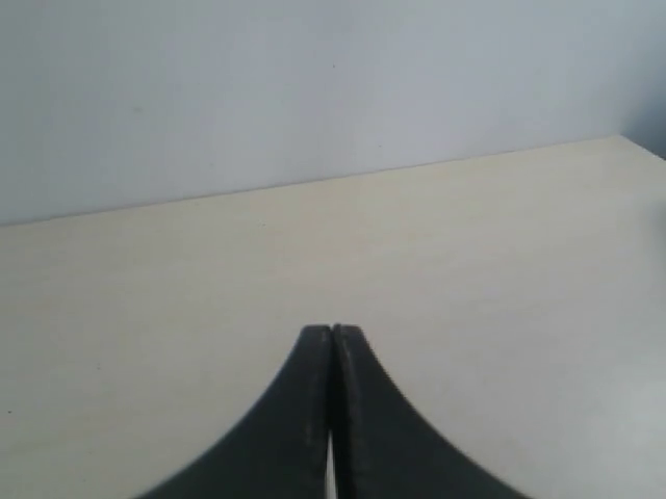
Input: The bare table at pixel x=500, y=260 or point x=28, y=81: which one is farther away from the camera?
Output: bare table at pixel x=500, y=260
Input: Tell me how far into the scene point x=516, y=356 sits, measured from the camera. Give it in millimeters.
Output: 513
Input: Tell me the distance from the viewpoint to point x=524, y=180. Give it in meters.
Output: 0.801
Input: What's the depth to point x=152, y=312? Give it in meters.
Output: 0.505
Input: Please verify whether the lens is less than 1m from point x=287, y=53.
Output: Yes
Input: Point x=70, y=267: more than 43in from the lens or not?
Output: No
